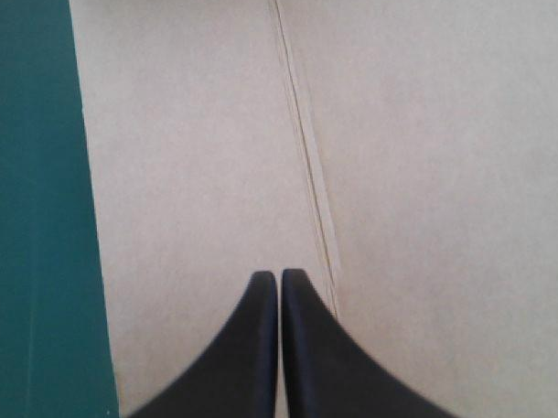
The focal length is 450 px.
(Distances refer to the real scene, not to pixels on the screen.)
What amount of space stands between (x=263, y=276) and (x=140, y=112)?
0.159 meters

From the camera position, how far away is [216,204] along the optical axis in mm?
226

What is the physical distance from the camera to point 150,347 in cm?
22.8

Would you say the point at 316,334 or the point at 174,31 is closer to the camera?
the point at 316,334

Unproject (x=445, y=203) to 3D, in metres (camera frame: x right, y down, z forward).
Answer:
(0.074, -0.003, 0.202)

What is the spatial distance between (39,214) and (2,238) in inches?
1.00

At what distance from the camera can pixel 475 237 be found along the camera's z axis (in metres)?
0.199

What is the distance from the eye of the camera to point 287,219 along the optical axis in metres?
0.217

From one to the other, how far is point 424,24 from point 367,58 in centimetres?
3.0

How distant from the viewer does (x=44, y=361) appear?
23.9 cm

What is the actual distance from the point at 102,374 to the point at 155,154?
0.114 m

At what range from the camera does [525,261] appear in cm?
19.4

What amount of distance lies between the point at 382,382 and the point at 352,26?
188 mm

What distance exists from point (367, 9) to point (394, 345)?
0.157m

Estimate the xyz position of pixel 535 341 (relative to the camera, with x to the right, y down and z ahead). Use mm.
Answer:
(105, 54, 192)

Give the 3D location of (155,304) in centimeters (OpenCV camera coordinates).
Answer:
(-6.1, 4.7, 22.9)

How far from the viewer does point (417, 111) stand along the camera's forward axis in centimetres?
20.7

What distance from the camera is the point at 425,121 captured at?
0.206m

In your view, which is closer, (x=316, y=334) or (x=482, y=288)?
(x=316, y=334)

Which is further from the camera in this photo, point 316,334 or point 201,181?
point 201,181

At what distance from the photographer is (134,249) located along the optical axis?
233mm
